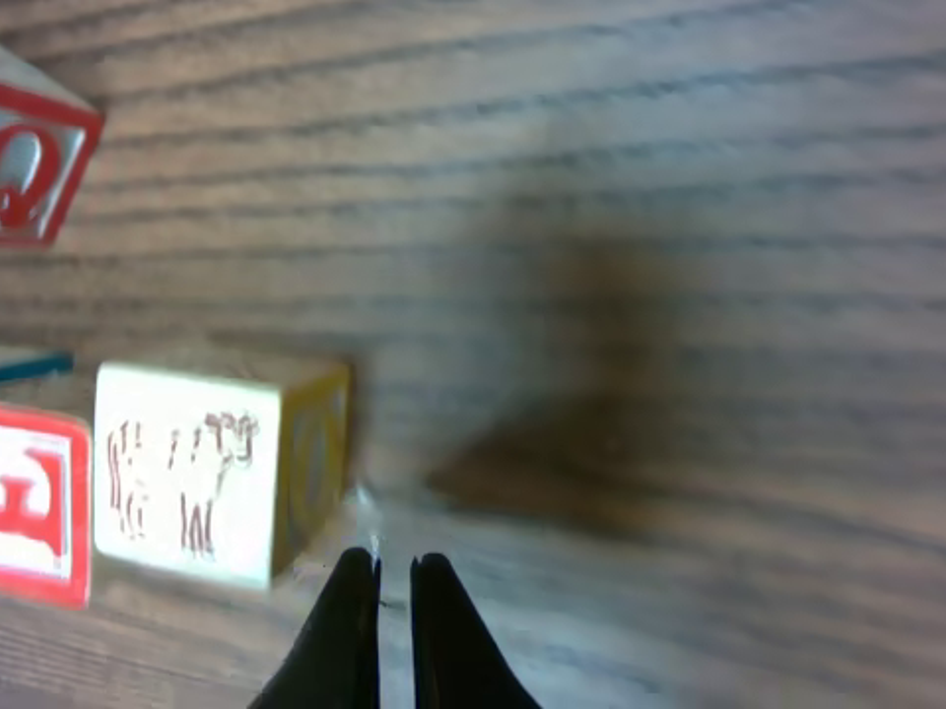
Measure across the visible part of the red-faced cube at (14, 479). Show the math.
Physical size ≈ 3.4 cm
Endpoints: (14, 385), (14, 595)
Size in the image = 595 - 385 = 210 px
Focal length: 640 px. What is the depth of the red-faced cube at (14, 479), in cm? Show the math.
Depth = focal length * physical size / size in the image = 640 * 3.4 / 210 = 10.4 cm
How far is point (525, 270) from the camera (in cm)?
10.7
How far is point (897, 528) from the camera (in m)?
0.098
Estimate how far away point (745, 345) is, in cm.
10.0
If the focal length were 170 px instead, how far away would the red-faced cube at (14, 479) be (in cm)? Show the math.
Depth = focal length * physical size / size in the image = 170 * 3.4 / 210 = 2.8 cm
